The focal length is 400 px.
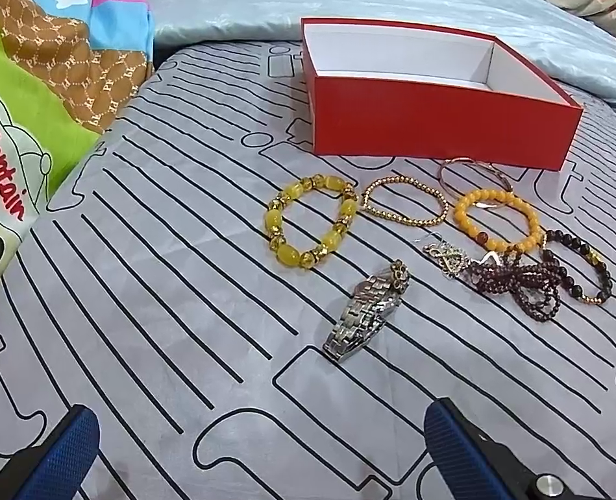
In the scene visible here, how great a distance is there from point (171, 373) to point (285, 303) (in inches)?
2.75

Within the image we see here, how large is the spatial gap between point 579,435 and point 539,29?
0.78 meters

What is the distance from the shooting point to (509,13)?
0.67m

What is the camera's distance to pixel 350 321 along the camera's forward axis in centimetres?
19.5

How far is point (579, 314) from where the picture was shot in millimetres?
208

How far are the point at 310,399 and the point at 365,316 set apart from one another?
0.167 feet

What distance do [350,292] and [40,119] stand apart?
0.31 meters

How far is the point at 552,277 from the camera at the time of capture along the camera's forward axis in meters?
0.21

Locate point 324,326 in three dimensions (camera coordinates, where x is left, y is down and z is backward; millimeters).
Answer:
(-9, 39, -201)

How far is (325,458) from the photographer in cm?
15.4

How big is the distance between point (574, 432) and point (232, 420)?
0.572 ft

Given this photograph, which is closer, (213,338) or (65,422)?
(65,422)

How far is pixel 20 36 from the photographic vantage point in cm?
30.8

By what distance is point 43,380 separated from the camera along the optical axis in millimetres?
167

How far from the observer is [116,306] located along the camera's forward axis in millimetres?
203

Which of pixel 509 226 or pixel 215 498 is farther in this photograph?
pixel 509 226

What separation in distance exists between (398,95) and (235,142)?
0.438 ft

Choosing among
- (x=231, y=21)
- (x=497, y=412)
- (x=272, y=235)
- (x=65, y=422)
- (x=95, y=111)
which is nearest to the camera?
(x=65, y=422)

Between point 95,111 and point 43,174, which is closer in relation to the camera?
point 43,174

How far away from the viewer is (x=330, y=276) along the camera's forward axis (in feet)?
0.73

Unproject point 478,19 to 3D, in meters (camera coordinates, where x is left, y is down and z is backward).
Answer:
(-0.305, -0.401, -0.562)

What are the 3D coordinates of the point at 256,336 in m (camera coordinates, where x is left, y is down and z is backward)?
(0.026, 0.043, -0.195)

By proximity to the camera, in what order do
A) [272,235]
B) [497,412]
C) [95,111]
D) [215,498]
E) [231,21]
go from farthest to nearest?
[231,21] > [95,111] > [272,235] > [497,412] > [215,498]
